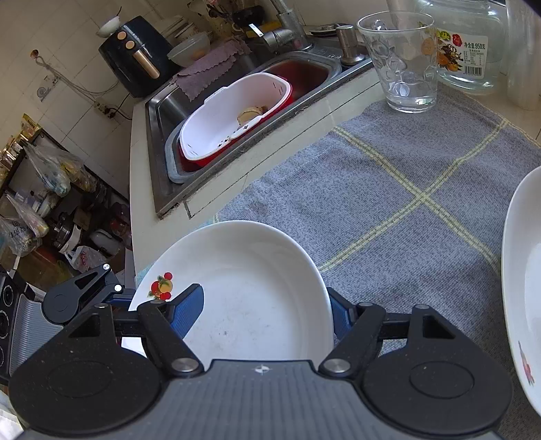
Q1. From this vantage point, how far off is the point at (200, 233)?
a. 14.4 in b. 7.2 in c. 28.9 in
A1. b. 7.2 in

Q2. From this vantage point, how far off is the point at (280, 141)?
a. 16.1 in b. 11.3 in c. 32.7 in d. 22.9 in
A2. b. 11.3 in

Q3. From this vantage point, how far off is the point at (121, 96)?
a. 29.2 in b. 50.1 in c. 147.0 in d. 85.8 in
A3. b. 50.1 in

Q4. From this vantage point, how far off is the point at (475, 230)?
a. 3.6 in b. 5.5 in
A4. b. 5.5 in

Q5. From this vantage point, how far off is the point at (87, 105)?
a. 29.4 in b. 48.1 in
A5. b. 48.1 in

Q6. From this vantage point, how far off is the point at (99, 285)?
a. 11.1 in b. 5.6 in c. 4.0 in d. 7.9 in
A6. d. 7.9 in

